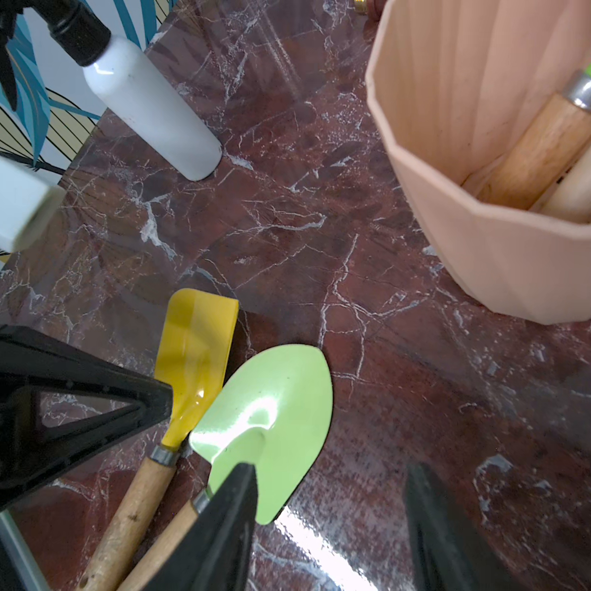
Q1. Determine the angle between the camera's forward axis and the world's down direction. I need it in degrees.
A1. 34 degrees

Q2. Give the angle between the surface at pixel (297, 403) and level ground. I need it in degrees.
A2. 6 degrees

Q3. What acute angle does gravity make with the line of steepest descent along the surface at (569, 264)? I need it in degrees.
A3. 7 degrees

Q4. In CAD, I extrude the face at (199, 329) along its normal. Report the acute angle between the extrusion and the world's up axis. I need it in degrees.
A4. 18 degrees

